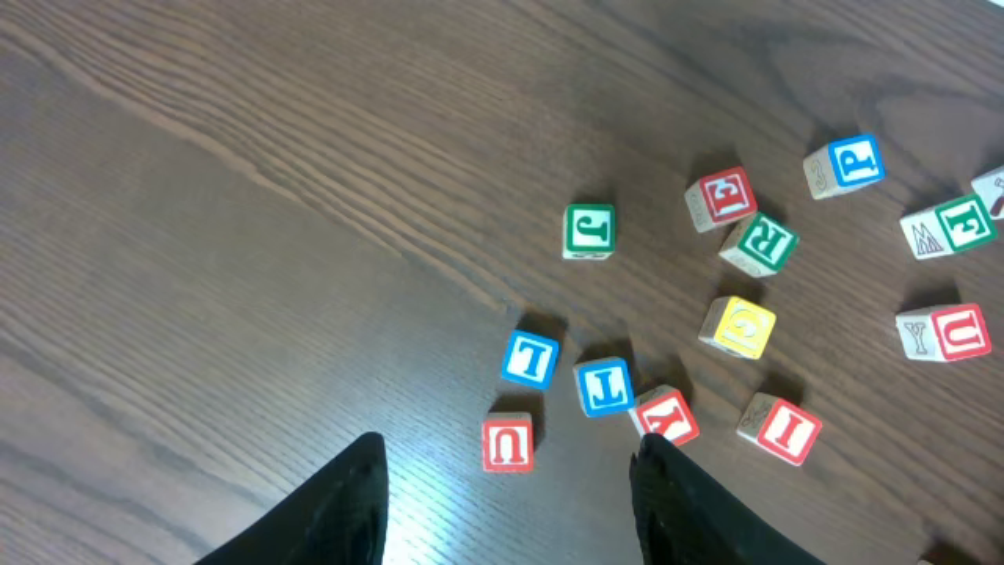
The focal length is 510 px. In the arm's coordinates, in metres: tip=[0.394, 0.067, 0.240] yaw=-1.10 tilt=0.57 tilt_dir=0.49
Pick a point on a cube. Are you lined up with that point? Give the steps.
Cube: at (738, 328)
Going straight down, the gripper lands at: (508, 380)
Gap right in the image: about 0.139 m
Gap up in the image: about 0.031 m
Image right, in the arm's axes = (cos(yaw), sin(yaw)) = (cos(-1.10), sin(-1.10)) = (0.454, -0.891)
Image up, in the arm's axes = (-sin(yaw), cos(yaw)) = (0.891, 0.454)
Move = gap right * image right + gap up * image up = 0.139 * (0.454, -0.891) + 0.031 * (0.891, 0.454) = (0.091, -0.110) m
Target = tip + move = (0.394, 0.067) + (0.091, -0.110) = (0.485, -0.043) m
Distance to move = sqrt(0.091^2 + (-0.110)^2) = 0.143 m
Lined up (within 0.02 m)? 0.143 >= 0.02, so no
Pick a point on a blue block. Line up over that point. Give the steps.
Blue block: at (531, 353)
Going straight down, the gripper lands at: (508, 380)
Gap right in the image: about 0.014 m
Gap up in the image: about 0.016 m
Image right, in the arm's axes = (cos(yaw), sin(yaw)) = (cos(-1.10), sin(-1.10)) = (0.454, -0.891)
Image up, in the arm's axes = (-sin(yaw), cos(yaw)) = (0.891, 0.454)
Move = gap right * image right + gap up * image up = 0.014 * (0.454, -0.891) + 0.016 * (0.891, 0.454) = (0.021, -0.005) m
Target = tip + move = (0.394, 0.067) + (0.021, -0.005) = (0.415, 0.062) m
Distance to move = sqrt(0.021^2 + (-0.005)^2) = 0.022 m
Lined up already (within 0.02 m)? 0.022 >= 0.02, so no
